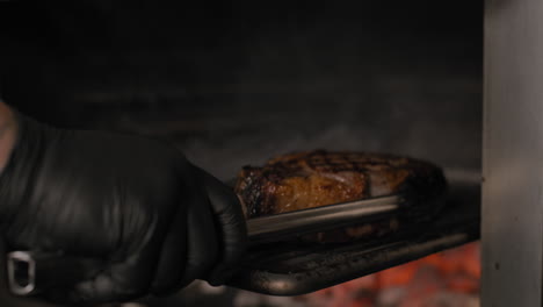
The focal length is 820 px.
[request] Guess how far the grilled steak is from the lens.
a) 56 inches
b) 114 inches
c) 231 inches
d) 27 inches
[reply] d
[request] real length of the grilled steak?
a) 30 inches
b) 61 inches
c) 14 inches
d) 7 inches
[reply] d
